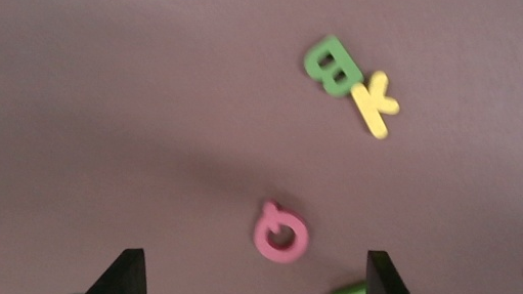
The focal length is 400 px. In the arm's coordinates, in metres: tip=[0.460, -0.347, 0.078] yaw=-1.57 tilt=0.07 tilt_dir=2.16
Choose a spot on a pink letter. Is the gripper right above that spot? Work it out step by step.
Pink letter: pixel (273, 217)
Spot straight below the gripper: (270, 211)
Error right in the image ≈ 0.002 m
Error up in the image ≈ -0.004 m
Image right, in the arm's axes = (cos(yaw), sin(yaw)) = (cos(-1.57), sin(-1.57)) = (0.001, -1.000)
Image up, in the arm's axes = (-sin(yaw), cos(yaw)) = (1.000, 0.001)
Move = error right × image right + error up × image up = 0.002 × (0.001, -1.000) + (-0.004) × (1.000, 0.001) = (-0.004, -0.002) m
Goal = tip + move = (0.460, -0.347) + (-0.004, -0.002) = (0.456, -0.349) m
Distance to move = √((-0.004)² + (-0.002)²) = 0.004 m
Lined up (within 0.02 m)? 0.004 < 0.02, so yes
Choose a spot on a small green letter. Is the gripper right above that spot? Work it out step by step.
Small green letter: pixel (331, 66)
Spot straight below the gripper: (270, 211)
Error right in the image ≈ 0.037 m
Error up in the image ≈ 0.086 m
Image right, in the arm's axes = (cos(yaw), sin(yaw)) = (cos(-1.57), sin(-1.57)) = (0.001, -1.000)
Image up, in the arm's axes = (-sin(yaw), cos(yaw)) = (1.000, 0.001)
Move = error right × image right + error up × image up = 0.037 × (0.001, -1.000) + 0.086 × (1.000, 0.001) = (0.086, -0.037) m
Goal = tip + move = (0.460, -0.347) + (0.086, -0.037) = (0.546, -0.384) m
Distance to move = √(0.086² + (-0.037)²) = 0.094 m
Lined up (within 0.02 m)? 0.094 ≥ 0.02, so no
